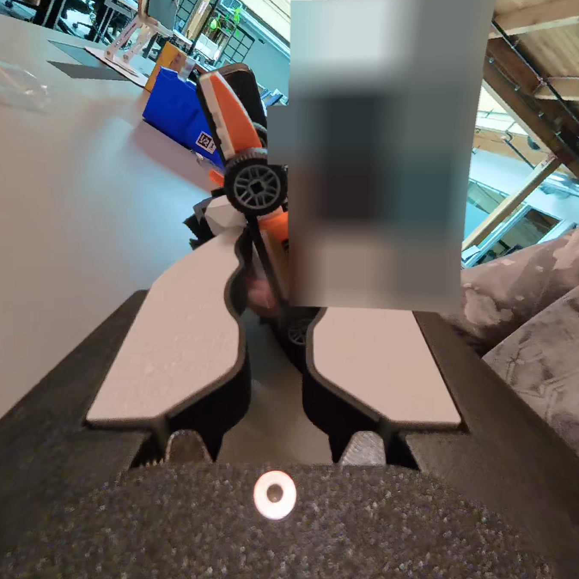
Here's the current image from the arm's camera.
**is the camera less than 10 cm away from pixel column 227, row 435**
No

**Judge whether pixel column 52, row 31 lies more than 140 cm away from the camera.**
No

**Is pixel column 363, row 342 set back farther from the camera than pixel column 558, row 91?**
No

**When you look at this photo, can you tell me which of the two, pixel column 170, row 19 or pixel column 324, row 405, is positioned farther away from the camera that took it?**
Looks like pixel column 170, row 19.

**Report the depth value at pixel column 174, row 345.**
Looks like 8 cm.

